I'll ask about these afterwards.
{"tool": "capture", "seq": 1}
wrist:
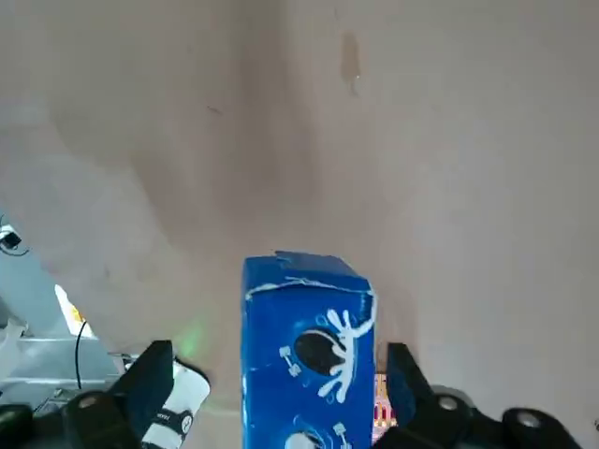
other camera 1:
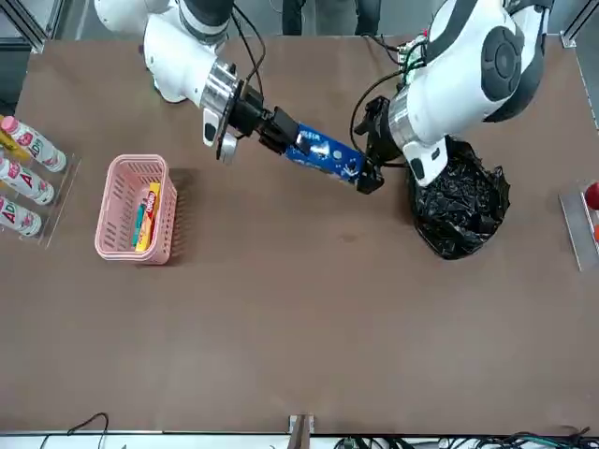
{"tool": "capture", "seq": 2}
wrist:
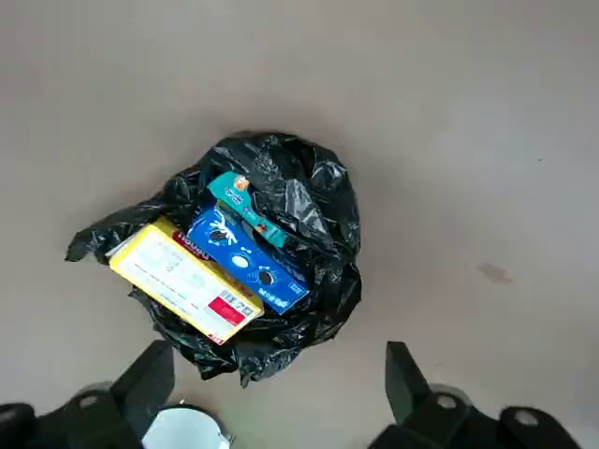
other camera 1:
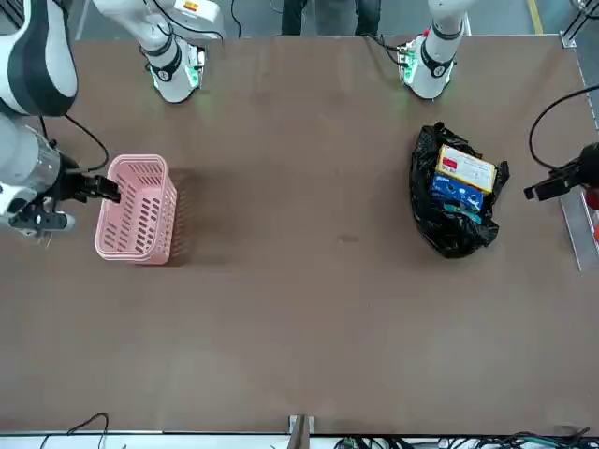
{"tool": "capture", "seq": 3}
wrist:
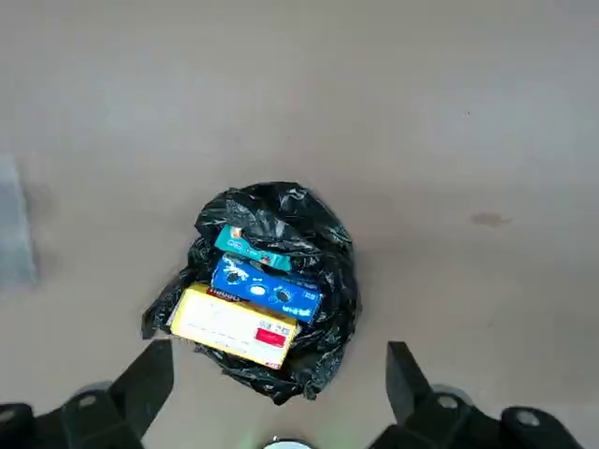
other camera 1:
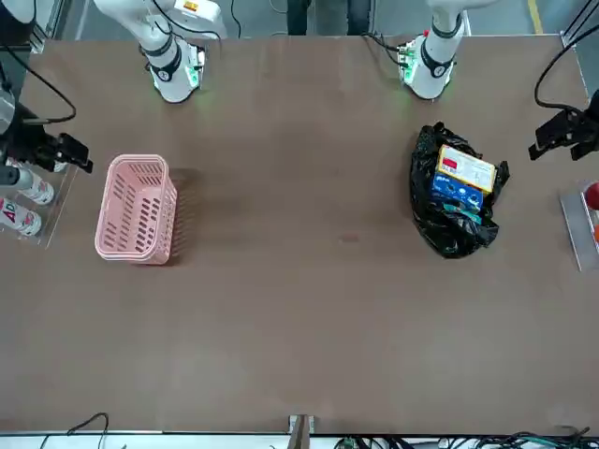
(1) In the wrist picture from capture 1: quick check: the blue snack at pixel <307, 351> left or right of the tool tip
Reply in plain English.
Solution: That's right.
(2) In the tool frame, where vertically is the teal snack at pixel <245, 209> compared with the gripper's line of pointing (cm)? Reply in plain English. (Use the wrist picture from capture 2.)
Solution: Moving 3.8 centimetres up aligns it.
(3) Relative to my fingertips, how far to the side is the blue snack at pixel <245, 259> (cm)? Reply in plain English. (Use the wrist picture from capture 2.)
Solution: That's 6.9 centimetres left.
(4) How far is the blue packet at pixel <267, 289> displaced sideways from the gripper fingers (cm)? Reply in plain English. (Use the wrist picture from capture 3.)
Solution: Approximately 5.4 centimetres left.
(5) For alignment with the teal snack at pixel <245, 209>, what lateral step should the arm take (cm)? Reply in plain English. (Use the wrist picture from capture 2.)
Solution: 6.6 centimetres left to line up with the teal snack at pixel <245, 209>.
